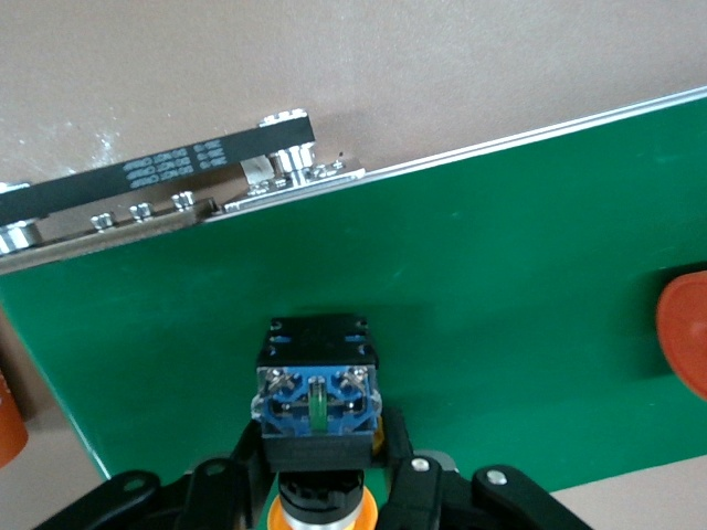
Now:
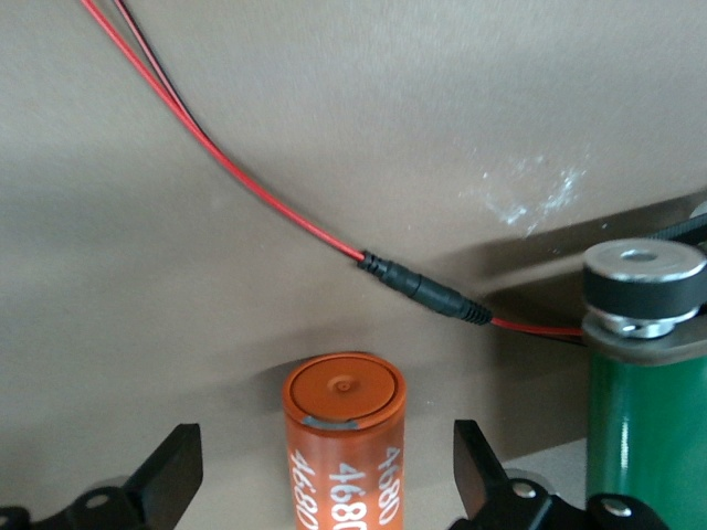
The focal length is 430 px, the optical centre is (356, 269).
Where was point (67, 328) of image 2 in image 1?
out of view
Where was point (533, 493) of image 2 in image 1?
on the gripper
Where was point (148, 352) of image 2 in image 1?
out of view
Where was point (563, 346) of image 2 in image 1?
hidden
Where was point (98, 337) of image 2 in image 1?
out of view
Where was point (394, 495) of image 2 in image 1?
out of view
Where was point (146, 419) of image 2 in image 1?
out of view
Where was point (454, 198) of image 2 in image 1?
[1, 163]
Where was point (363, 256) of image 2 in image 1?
out of view
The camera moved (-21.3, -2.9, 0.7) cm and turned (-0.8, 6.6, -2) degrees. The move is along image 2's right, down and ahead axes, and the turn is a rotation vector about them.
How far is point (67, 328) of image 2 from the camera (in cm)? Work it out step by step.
Same point in image 1: out of view, so can't triangulate
Depth ≈ 15.3 cm
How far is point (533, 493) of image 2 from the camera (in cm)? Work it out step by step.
Same point in image 1: it moves with the camera, so can't triangulate
Depth ≈ 10.2 cm
